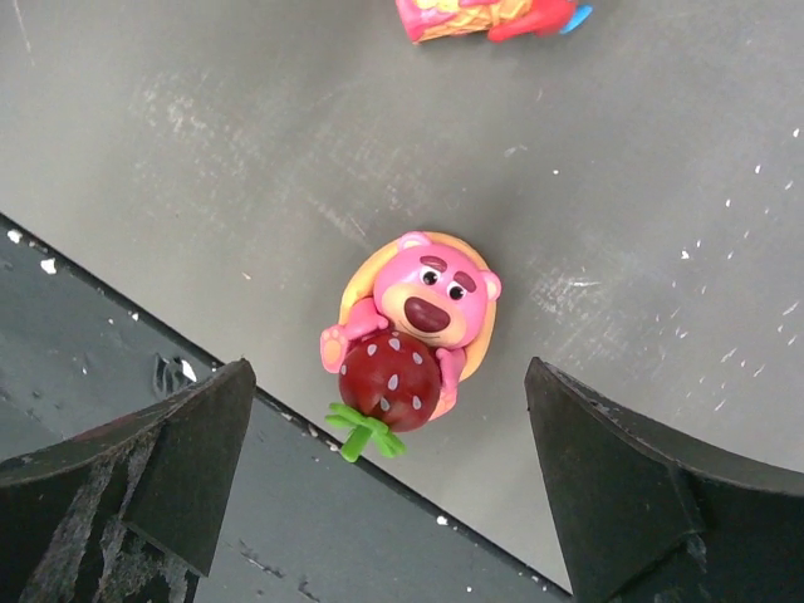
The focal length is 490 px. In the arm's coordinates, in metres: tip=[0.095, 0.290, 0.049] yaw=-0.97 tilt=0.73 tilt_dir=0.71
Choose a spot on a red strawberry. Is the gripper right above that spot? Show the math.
Red strawberry: pixel (390, 382)
Where the gripper would land: (389, 372)
Gap right in the image ~ 0.000 m
Gap up in the image ~ -0.001 m
Image right, in the arm's axes = (cos(yaw), sin(yaw)) = (cos(-0.97), sin(-0.97)) = (0.565, -0.825)
Image up, in the arm's axes = (-sin(yaw), cos(yaw)) = (0.825, 0.565)
Move = gap right * image right + gap up * image up = 0.000 * (0.565, -0.825) + (-0.001) * (0.825, 0.565) = (-0.001, -0.001) m
Goal = tip + move = (0.095, 0.290) + (-0.001, -0.001) = (0.094, 0.289) m
Length of the move = sqrt((-0.001)**2 + (-0.001)**2) = 0.001 m
Lined up (within 0.02 m)? 0.001 < 0.02, so yes
